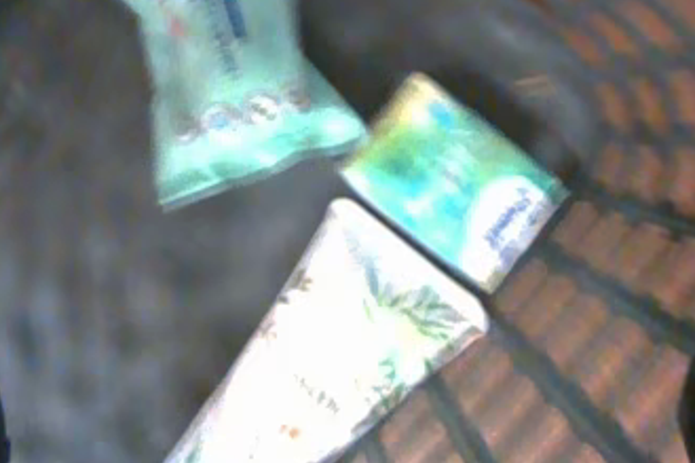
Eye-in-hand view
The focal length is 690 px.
Question: Is the green packet near <440, 174> sitting left or right of the fingertips?
A: right B: left
Answer: A

Question: Measure the gap from the fingertips to the white tube near <370, 322>.
A: 17.9 cm B: 31.8 cm C: 5.7 cm D: 10.1 cm
Answer: A

Question: how far is the green packet near <440, 174> in front of gripper along the direction its pointing
A: 5.5 cm B: 9.5 cm C: 16.5 cm D: 3.2 cm
Answer: C

